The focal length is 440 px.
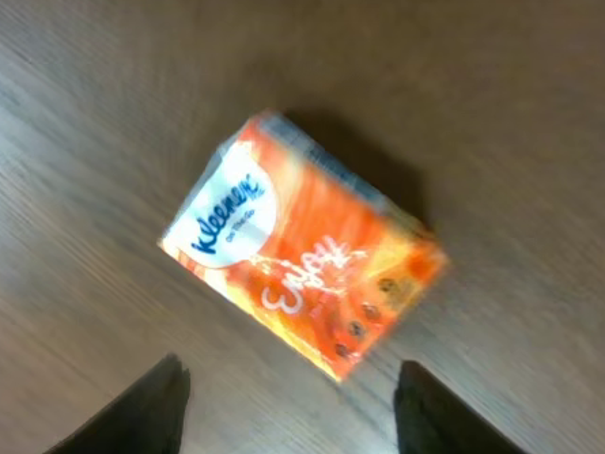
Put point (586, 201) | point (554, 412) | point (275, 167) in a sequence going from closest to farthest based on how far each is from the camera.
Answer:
point (275, 167) < point (586, 201) < point (554, 412)

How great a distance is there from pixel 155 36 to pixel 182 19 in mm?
11

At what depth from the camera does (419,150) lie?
149mm

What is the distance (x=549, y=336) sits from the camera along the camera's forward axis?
6.32 inches

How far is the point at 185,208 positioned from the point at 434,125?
0.278 feet

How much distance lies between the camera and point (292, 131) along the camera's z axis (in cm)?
13.7

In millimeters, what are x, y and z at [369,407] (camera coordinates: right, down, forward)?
(26, 71, 175)

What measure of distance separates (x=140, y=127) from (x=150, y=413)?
112mm

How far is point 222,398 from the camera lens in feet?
0.596

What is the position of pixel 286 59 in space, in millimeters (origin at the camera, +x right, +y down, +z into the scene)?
(-5, -56, 145)

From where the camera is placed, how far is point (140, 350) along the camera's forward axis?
0.589ft

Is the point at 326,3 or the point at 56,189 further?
the point at 56,189

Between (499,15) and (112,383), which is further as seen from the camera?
(112,383)

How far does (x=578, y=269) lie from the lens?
6.04 inches

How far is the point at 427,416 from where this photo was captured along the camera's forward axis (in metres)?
0.074

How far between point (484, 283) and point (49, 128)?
0.551 feet

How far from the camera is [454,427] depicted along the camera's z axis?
0.066m

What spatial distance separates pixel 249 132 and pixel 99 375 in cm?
12.9

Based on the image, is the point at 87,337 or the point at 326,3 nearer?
the point at 326,3

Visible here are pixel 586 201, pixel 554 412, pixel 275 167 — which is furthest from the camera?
pixel 554 412

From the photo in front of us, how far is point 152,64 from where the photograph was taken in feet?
0.492

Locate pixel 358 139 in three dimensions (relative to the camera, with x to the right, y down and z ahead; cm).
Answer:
(1.9, -3.0, 15.0)
